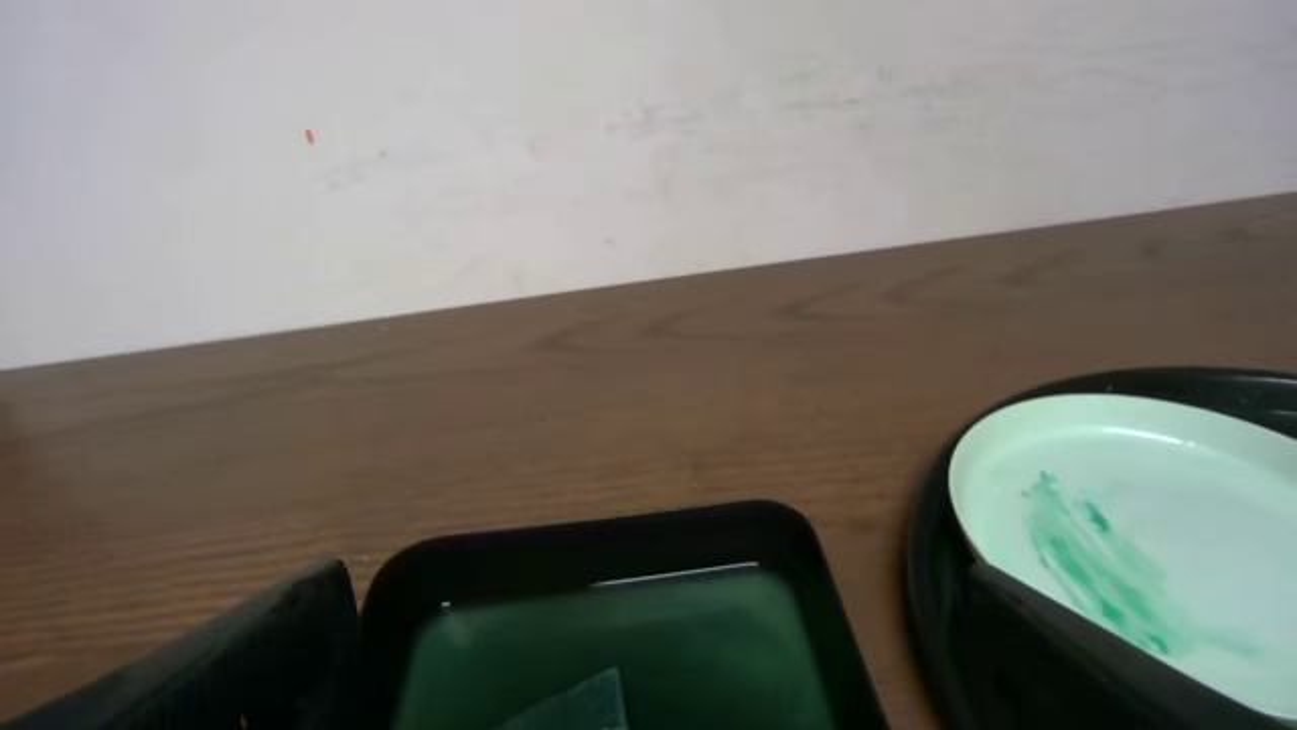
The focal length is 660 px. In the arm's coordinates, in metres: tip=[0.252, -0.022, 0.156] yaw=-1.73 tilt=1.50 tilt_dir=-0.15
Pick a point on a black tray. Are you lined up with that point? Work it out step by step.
Black tray: pixel (1024, 668)
Spot straight below the gripper: below the image
Error right in the image ~ 0.045 m
Error up in the image ~ -0.017 m (as if seen from straight overhead; perspective puts the point's pixel above the landing spot)
Image right, in the arm's axes = (cos(yaw), sin(yaw)) = (cos(-1.73), sin(-1.73)) = (-0.159, -0.987)
Image up, in the arm's axes = (-sin(yaw), cos(yaw)) = (0.987, -0.159)
Move = error right * image right + error up * image up = 0.045 * (-0.159, -0.987) + (-0.017) * (0.987, -0.159) = (-0.024, -0.042) m
Goal = tip + move = (0.252, -0.022) + (-0.024, -0.042) = (0.228, -0.064) m
Distance to move = sqrt((-0.024)**2 + (-0.042)**2) = 0.048 m
Lined up (within 0.02 m)? 0.048 >= 0.02, so no
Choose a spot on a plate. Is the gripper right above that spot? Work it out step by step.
Plate: pixel (1123, 495)
Spot straight below the gripper: below the image
Error right in the image ~ 0.216 m
Error up in the image ~ 0.177 m
Image right, in the arm's axes = (cos(yaw), sin(yaw)) = (cos(-1.73), sin(-1.73)) = (-0.159, -0.987)
Image up, in the arm's axes = (-sin(yaw), cos(yaw)) = (0.987, -0.159)
Move = error right * image right + error up * image up = 0.216 * (-0.159, -0.987) + 0.177 * (0.987, -0.159) = (0.140, -0.241) m
Goal = tip + move = (0.252, -0.022) + (0.140, -0.241) = (0.392, -0.263) m
Distance to move = sqrt(0.140**2 + (-0.241)**2) = 0.279 m
Lined up (within 0.02 m)? 0.279 >= 0.02, so no
